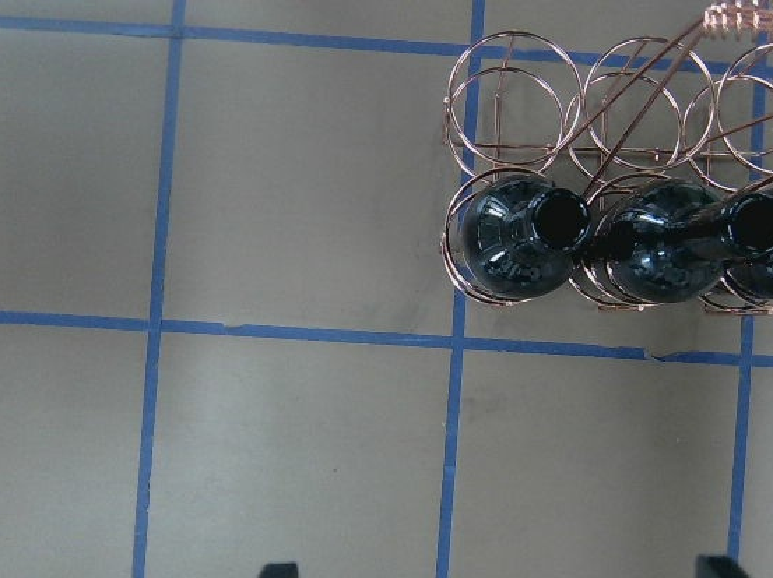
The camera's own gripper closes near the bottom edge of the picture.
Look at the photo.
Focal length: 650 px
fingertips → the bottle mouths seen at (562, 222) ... 15.7 cm
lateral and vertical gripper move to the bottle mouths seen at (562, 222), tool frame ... right: 3.7 cm, then up: 9.5 cm
